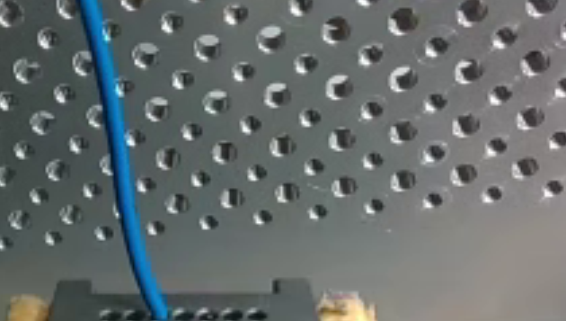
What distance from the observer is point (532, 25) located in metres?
0.261

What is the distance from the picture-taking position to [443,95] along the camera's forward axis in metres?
0.273

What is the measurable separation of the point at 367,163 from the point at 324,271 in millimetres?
50

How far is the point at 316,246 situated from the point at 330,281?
1.9cm

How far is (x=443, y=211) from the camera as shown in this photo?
300 millimetres

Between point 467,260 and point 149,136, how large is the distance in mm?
129

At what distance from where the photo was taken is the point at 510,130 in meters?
0.281

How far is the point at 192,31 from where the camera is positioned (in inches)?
9.98

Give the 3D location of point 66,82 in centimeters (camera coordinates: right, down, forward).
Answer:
(-7.1, -2.6, 26.1)

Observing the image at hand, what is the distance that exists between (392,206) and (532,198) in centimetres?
4.8

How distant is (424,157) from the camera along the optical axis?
0.287 metres

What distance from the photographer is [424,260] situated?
0.313m

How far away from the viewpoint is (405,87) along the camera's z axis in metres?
0.271

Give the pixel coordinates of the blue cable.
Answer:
(111, 93)

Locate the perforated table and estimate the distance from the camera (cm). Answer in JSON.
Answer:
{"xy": [437, 66], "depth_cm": 26.7}

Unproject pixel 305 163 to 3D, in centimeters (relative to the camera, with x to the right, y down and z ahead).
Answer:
(0.8, 0.1, 28.5)
